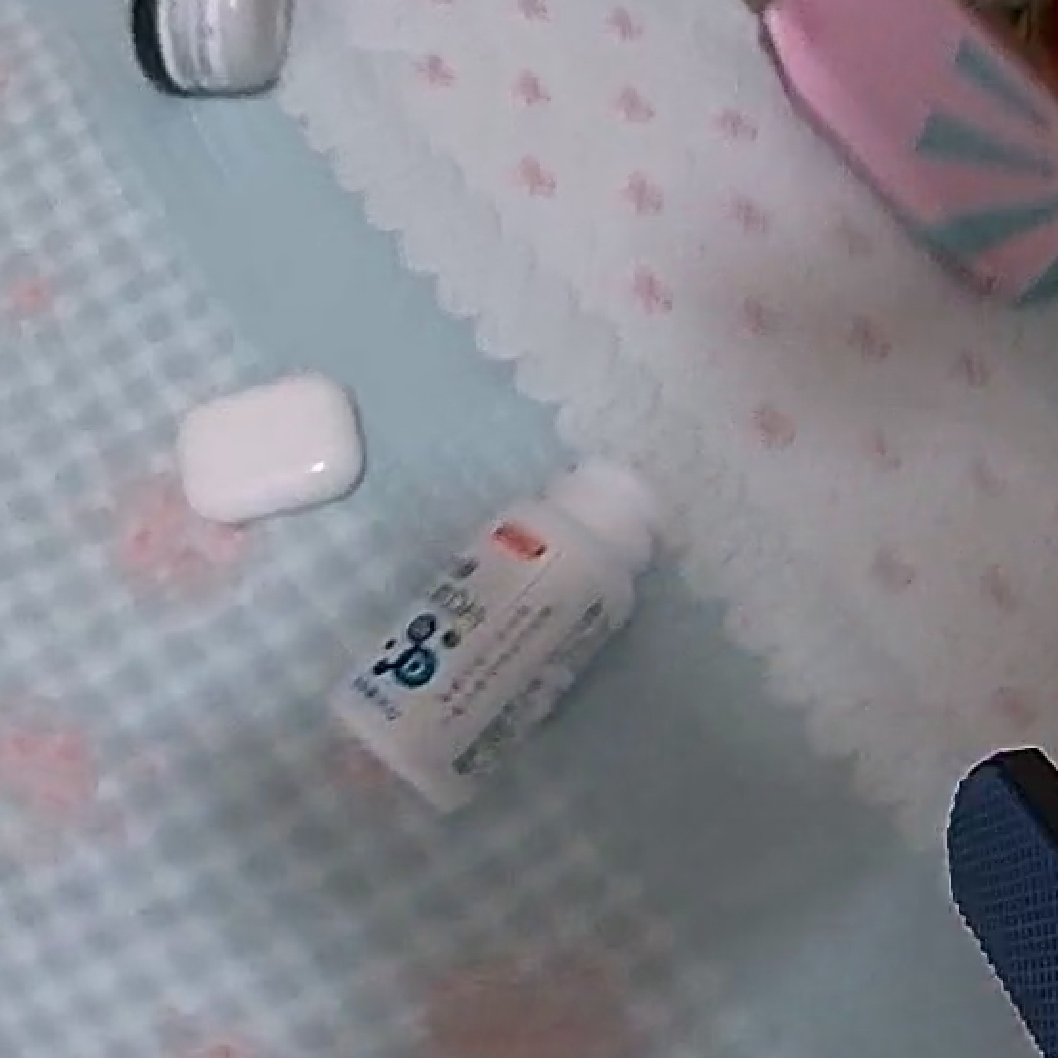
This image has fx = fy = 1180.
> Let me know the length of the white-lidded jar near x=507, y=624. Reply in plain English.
close to 4.9 inches
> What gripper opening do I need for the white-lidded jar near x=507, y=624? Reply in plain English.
I'd estimate 2.1 inches.
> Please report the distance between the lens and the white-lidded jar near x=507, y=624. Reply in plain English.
That's 13.9 inches.
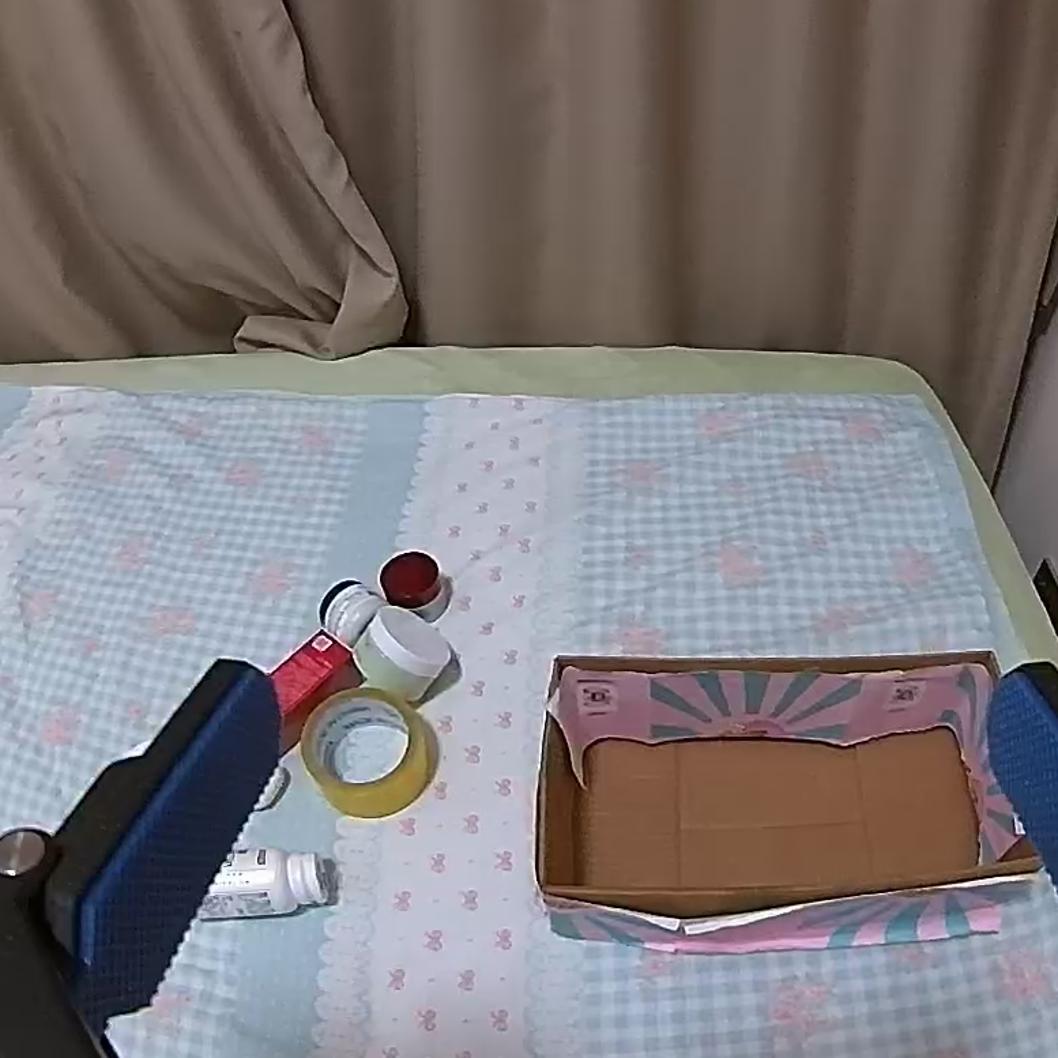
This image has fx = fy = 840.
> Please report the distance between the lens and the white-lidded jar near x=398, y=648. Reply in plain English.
That's 24.1 inches.
